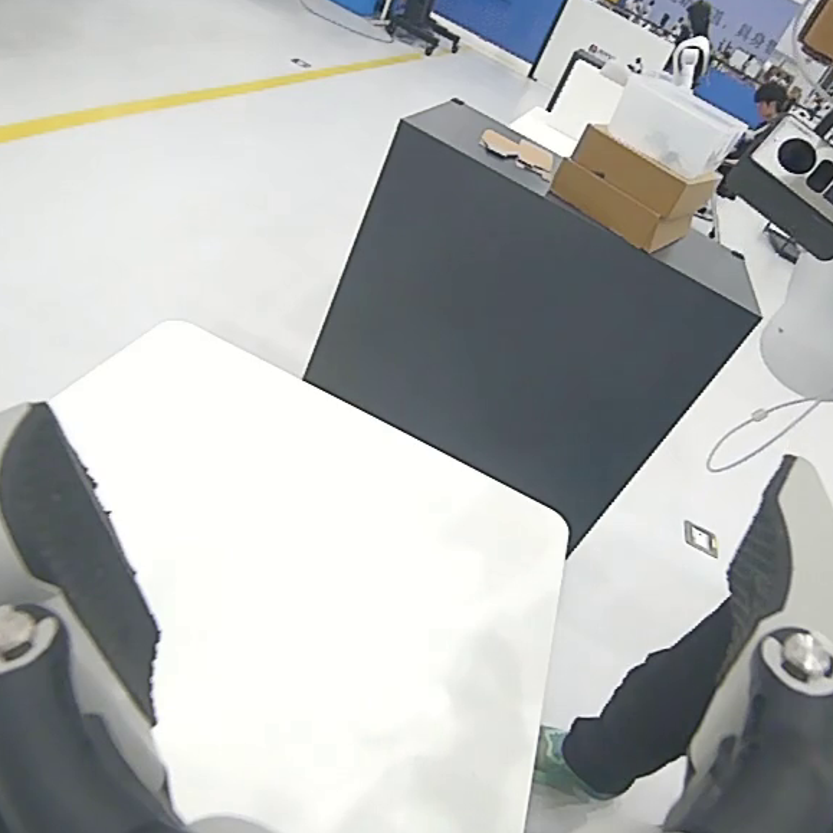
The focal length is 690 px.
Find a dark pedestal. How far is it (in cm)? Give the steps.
Pixel: (492, 324)
Edge pixels: (364, 217), (677, 418)
Size in the image = sqrt((677 - 364)^2 + (418 - 217)^2) = 372 px
Real size: about 70.9 cm
Depth = focal length * real size / size in the image = 690 * 70.9 / 372 = 131.5 cm
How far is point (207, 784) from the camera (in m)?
0.51
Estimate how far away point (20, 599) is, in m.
0.08
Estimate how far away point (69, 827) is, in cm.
6.4
